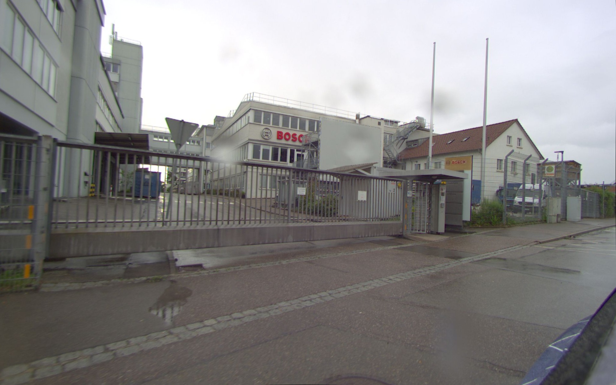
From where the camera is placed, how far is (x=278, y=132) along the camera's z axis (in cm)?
4191

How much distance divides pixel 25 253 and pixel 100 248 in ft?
3.57

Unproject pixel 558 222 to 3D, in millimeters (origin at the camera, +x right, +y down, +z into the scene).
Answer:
(14337, 1814, 17952)

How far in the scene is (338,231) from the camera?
9.81 m

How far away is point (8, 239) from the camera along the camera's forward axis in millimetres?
5122

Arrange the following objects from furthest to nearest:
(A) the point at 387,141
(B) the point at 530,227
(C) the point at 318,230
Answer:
(A) the point at 387,141
(B) the point at 530,227
(C) the point at 318,230

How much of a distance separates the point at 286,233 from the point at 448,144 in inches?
1622

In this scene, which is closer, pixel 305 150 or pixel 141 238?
pixel 141 238

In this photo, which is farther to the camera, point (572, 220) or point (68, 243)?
point (572, 220)

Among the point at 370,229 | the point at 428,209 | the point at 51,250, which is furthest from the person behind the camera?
the point at 428,209

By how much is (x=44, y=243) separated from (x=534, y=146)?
163ft

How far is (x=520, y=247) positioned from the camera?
30.6 ft

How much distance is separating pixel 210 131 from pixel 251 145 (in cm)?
4296

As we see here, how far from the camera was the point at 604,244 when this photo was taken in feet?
34.6

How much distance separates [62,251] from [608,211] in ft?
129

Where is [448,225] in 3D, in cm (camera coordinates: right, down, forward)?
(635, 155, 1402)

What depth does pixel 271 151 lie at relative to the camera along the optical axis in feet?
156

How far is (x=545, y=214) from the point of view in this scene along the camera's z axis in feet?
59.9

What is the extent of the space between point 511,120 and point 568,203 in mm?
22398

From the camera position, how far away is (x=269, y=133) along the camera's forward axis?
41.4 meters

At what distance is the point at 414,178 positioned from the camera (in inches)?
490

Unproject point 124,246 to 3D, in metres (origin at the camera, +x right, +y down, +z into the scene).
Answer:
(-3.50, 1.08, 6.20)

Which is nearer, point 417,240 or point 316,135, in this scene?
point 417,240
